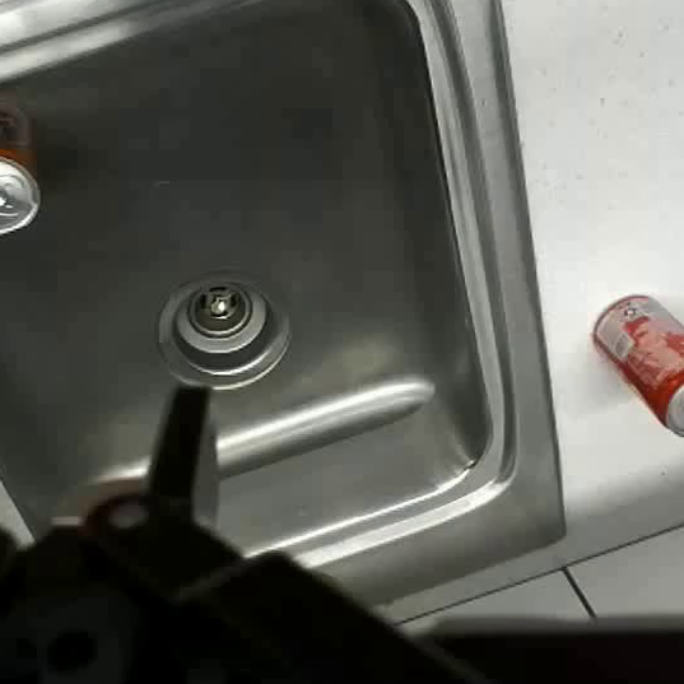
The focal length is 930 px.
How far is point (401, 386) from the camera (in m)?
0.822
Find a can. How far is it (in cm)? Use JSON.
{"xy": [664, 358], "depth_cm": 64.3}
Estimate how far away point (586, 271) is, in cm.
66.9
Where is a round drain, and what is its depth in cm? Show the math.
Location: (222, 324)
Endpoints: (162, 348), (283, 315)
Size in pixels = √((283 - 162)² + (348 - 315)²) = 125 px
Real size ≈ 10.6 cm
Depth = focal length × real size / size in pixels = 930 × 10.6 / 125 = 78.9 cm
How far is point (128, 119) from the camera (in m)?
0.676
